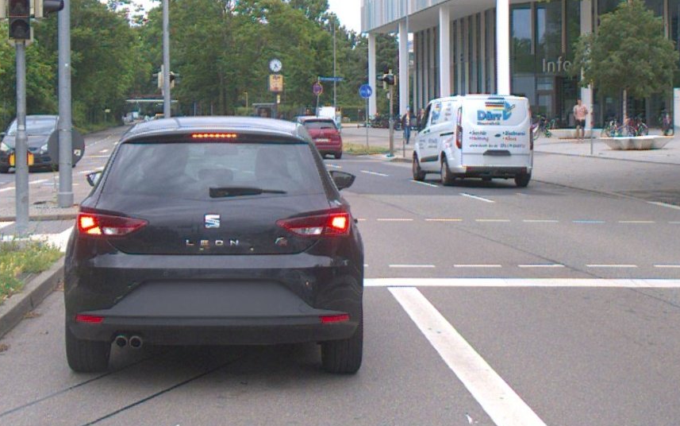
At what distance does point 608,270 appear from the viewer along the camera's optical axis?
498 inches

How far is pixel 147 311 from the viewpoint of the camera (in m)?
6.83

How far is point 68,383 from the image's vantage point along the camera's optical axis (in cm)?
715

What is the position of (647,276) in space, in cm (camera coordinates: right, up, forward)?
(284, -55, 1212)

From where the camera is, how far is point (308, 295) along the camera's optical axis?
22.7ft

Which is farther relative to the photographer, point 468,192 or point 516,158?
point 516,158

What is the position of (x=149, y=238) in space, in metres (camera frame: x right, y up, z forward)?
(-1.03, -0.13, 6.89)

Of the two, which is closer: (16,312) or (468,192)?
(16,312)

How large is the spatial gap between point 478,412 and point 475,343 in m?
1.96

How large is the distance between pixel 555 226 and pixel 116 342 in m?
11.6

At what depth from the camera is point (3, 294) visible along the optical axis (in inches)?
372

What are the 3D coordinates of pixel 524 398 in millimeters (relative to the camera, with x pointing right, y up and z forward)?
(978, -931, 6961)

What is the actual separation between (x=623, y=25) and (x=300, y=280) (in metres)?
50.3

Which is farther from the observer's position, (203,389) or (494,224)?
(494,224)

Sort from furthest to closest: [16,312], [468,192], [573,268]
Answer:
[468,192]
[573,268]
[16,312]

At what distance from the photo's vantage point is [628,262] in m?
13.2

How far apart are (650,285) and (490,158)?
16850 mm

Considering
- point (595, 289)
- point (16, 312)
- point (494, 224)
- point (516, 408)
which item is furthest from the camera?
point (494, 224)

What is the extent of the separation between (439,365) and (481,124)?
67.7 feet

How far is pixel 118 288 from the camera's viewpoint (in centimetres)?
680

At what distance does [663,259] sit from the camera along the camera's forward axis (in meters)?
13.6

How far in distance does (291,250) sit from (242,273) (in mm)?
392

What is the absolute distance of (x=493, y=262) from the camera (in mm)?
13074
